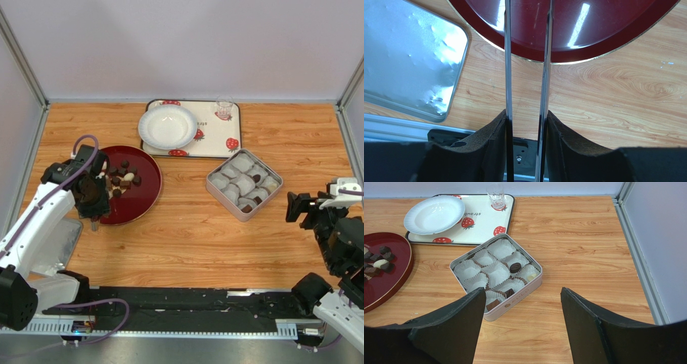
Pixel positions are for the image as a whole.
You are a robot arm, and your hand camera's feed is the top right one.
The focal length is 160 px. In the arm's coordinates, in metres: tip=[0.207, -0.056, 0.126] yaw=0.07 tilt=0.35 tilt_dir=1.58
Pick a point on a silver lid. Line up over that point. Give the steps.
Silver lid: at (409, 56)
Spot straight below the gripper: (526, 65)
Error right in the picture ≈ -0.175 m
Error up in the picture ≈ 0.014 m
Picture right, in the arm's axes = (cos(yaw), sin(yaw)) = (cos(0.07), sin(0.07)) = (0.998, 0.070)
Picture up, in the arm's axes = (-sin(yaw), cos(yaw)) = (-0.070, 0.998)
Move = error right · picture right + error up · picture up = -0.175 · (0.998, 0.070) + 0.014 · (-0.070, 0.998) = (-0.176, 0.002) m
New position = tip + move = (0.207, -0.056) + (-0.176, 0.002) = (0.031, -0.054) m
Distance to move = √((-0.176)² + 0.002²) = 0.176 m
Lined up to begin with (within 0.02 m)? 0.176 ≥ 0.02, so no
